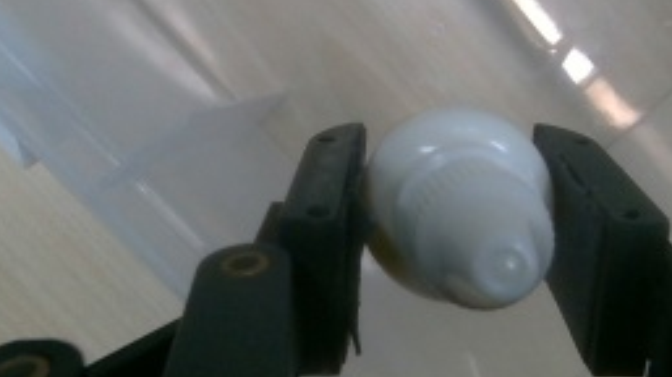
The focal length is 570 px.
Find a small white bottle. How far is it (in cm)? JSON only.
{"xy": [461, 208], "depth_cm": 7.5}
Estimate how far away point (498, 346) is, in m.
0.220
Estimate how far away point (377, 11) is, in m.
0.203
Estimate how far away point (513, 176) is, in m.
0.080
